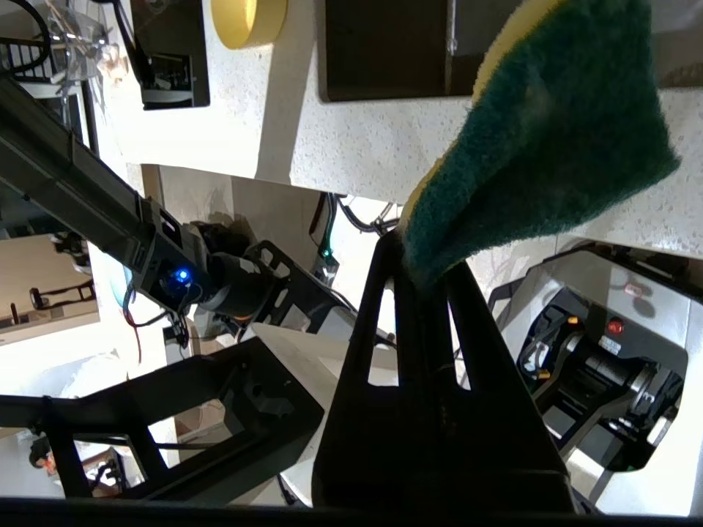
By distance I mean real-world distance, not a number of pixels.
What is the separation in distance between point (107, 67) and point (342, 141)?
79.9 cm

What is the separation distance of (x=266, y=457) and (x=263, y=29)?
47.5 centimetres

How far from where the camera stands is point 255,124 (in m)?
0.660

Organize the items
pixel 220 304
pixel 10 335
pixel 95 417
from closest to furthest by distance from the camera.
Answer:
pixel 95 417, pixel 220 304, pixel 10 335

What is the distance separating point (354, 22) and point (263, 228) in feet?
6.324

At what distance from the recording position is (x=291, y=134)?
59.5 centimetres

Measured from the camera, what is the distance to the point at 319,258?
2123mm

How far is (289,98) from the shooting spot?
0.584 m

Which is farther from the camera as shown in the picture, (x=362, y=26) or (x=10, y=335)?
(x=10, y=335)

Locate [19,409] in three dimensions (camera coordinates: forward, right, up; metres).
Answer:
(0.265, -0.183, -0.081)

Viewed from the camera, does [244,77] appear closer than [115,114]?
Yes

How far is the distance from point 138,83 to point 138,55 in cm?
5.7

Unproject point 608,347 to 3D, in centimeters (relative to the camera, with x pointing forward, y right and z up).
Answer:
(94.9, 53.2, -17.4)

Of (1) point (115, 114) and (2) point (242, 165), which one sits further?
(1) point (115, 114)

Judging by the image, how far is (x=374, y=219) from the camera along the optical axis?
186.6 cm

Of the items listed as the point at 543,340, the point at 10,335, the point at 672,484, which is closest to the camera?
the point at 672,484

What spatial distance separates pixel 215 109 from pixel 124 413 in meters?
0.556

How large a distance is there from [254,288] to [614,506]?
35.21 inches

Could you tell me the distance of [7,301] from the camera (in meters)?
2.984

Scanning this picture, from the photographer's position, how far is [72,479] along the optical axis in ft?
0.900

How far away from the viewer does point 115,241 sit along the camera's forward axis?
20.34 inches

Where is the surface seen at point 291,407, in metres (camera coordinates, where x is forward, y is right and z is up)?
(0.313, -0.040, -0.095)

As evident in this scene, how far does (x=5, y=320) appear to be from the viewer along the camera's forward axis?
298.3cm
